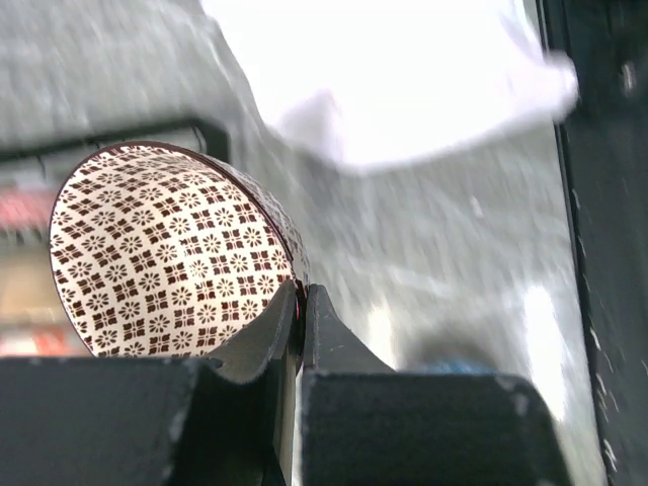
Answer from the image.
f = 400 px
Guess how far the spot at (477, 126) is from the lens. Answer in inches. 13.9 inches
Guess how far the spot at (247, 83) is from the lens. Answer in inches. 16.8 inches
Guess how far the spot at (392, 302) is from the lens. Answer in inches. 15.1 inches
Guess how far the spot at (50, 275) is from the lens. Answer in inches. 14.9 inches
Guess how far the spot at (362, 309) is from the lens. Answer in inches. 15.4 inches
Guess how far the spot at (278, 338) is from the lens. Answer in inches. 3.6 inches
